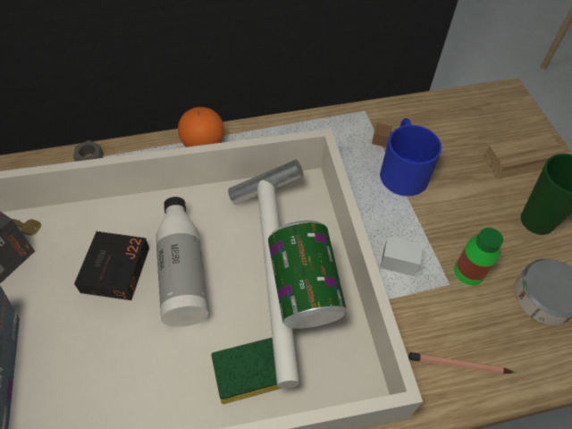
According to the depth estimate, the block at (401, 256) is 27.4 inches from the camera.
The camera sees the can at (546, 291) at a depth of 26.3 inches.
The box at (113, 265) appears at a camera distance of 26.8 inches.
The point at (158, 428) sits 23.4 inches from the camera.
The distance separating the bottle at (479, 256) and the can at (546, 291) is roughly 3.9 inches.
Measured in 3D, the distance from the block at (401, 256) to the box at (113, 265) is 15.0 inches.
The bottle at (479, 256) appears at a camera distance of 26.0 inches.
